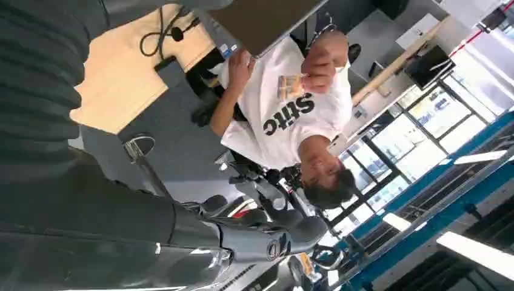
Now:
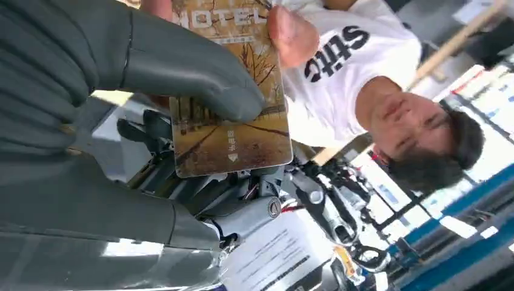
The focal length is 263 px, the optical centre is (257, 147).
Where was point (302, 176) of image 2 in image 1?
[265, 184]
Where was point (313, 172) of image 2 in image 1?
[275, 180]
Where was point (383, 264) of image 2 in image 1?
[337, 261]
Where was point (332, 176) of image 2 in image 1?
[290, 178]
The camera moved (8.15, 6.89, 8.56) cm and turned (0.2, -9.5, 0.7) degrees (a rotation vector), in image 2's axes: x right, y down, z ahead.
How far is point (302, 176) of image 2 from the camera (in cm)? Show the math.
Same point in image 1: (265, 184)
Lens distortion: small
Corrected for the turn = (265, 184) rotated by (-0.2, 9.5, -0.7) degrees = (310, 185)
Disparity in y = 185 - 176 = 9 px, too small to triangulate
Estimated depth ≈ 181.3 cm
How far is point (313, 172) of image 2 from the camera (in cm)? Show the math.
Same point in image 1: (275, 180)
Lens distortion: small
Corrected for the turn = (275, 180) rotated by (-0.2, 9.5, -0.7) degrees = (320, 181)
Disparity in y = 181 - 172 = 9 px, too small to triangulate
Estimated depth ≈ 196.2 cm
